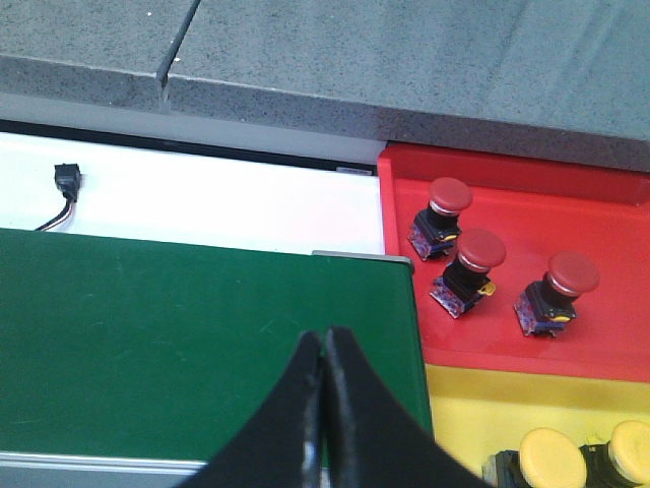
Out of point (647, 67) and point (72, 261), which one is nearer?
point (72, 261)

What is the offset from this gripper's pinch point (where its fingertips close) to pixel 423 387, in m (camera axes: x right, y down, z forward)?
(0.060, 0.066, 0.199)

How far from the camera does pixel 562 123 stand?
48.3cm

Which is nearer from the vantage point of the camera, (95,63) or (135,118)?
(95,63)

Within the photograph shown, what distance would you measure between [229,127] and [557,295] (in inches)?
13.35

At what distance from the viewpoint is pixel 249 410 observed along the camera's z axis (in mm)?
292

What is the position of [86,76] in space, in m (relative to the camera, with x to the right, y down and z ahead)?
(-0.212, -0.140, 0.454)

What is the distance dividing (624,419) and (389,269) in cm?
21.7

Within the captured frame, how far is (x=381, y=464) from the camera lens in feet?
0.212

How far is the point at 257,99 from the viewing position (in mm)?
466

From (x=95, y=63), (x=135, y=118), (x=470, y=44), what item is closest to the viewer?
(x=95, y=63)

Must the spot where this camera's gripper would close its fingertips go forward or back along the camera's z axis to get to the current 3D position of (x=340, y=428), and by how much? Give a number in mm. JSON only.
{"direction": "back", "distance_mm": 39}

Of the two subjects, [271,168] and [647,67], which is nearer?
[271,168]

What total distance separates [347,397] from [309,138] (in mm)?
452

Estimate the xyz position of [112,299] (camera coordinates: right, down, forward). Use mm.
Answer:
(-136, 43, 326)

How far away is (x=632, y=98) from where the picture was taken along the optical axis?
53.4 centimetres

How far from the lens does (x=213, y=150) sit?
53.3 cm

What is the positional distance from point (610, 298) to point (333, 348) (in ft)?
1.481

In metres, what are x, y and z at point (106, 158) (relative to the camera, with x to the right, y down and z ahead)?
(-0.218, -0.075, 0.510)

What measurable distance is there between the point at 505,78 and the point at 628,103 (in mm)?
130

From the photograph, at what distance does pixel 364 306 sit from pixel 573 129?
0.948 ft

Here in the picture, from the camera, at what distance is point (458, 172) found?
20.89 inches

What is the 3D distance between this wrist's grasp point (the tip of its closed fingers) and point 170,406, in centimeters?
20.4

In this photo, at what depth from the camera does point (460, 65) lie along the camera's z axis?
1.751 feet

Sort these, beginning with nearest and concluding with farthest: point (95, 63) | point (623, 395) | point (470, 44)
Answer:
1. point (623, 395)
2. point (95, 63)
3. point (470, 44)

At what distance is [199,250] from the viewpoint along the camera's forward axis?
1.181 ft

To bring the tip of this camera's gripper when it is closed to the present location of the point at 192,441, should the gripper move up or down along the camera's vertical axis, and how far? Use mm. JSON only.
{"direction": "down", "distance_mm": 83}
